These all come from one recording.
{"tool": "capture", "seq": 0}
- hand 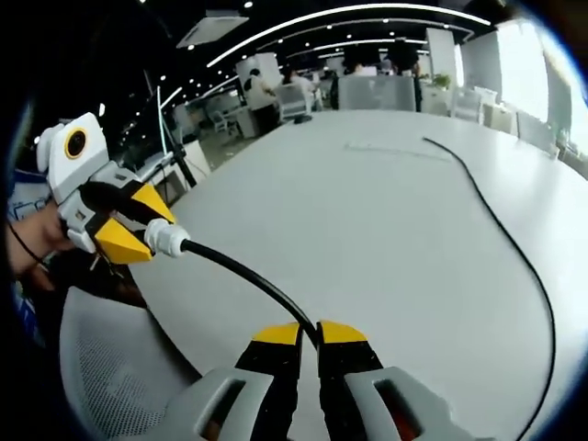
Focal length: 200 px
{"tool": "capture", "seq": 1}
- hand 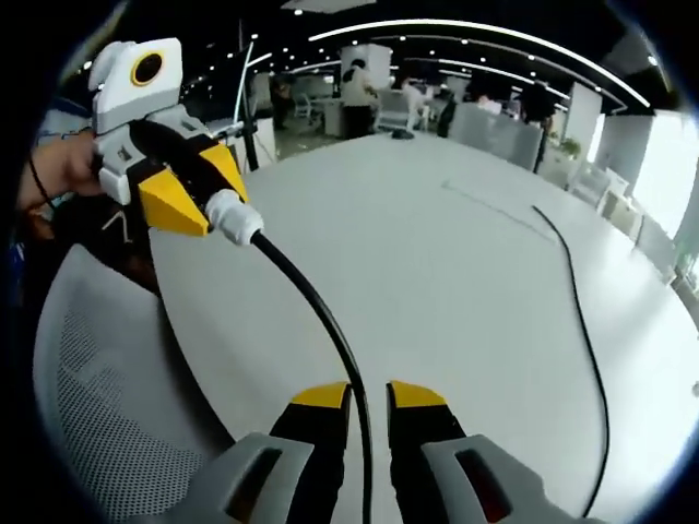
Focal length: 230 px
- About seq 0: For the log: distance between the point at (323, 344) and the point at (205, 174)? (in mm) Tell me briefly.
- 2051 millimeters
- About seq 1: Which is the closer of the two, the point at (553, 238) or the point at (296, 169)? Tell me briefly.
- The closer one is the point at (553, 238).
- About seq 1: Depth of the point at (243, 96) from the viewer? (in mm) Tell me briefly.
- Around 478 millimeters.
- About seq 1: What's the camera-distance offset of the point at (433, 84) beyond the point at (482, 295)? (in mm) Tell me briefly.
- Estimated 2696 millimeters.
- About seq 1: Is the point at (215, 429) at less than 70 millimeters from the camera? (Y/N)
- N
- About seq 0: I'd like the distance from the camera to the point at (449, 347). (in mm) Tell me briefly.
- About 124 millimeters.
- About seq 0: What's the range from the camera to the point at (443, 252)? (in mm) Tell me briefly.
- About 207 millimeters from the camera.
